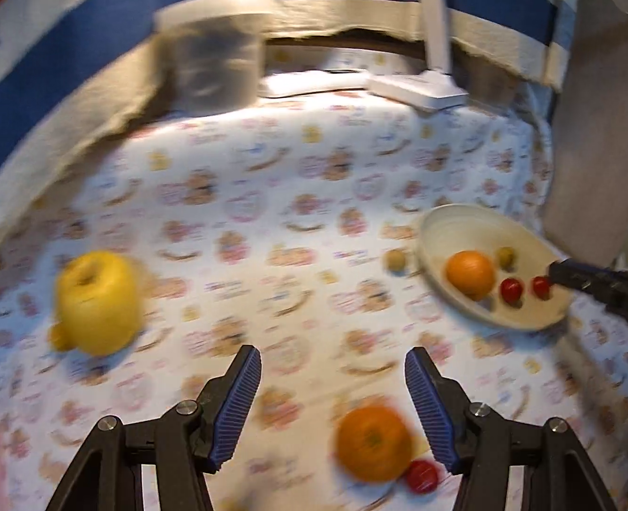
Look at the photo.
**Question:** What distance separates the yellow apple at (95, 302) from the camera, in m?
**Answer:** about 0.169 m

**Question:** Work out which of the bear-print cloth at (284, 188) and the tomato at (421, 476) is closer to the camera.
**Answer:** the tomato

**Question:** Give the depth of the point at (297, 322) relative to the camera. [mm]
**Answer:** about 236 mm

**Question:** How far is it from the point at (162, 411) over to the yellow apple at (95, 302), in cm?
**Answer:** about 9.5 cm

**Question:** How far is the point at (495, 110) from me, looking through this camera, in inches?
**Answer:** about 12.1 in

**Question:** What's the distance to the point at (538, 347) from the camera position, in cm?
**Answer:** about 20.5 cm

